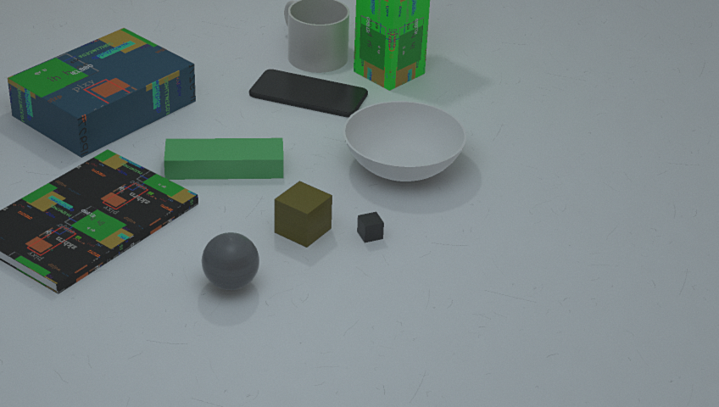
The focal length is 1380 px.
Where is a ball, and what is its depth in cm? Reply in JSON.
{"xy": [230, 261], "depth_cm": 156.1}
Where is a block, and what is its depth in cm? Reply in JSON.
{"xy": [224, 158], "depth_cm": 177.5}
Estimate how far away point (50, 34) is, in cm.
209.1
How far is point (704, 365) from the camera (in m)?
1.525
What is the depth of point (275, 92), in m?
1.957
